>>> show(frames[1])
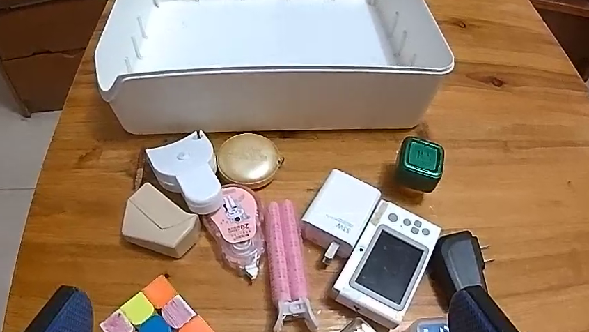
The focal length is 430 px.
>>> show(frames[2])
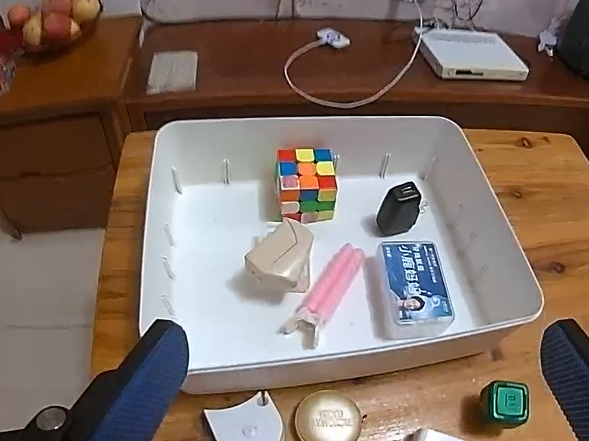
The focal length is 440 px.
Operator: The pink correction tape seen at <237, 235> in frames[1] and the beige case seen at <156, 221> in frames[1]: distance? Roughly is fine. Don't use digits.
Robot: Sixty-one millimetres.
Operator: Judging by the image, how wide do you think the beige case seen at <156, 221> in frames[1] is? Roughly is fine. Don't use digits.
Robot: Forty-one millimetres.
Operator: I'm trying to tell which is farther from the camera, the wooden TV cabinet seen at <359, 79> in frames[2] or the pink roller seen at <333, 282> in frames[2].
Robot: The wooden TV cabinet.
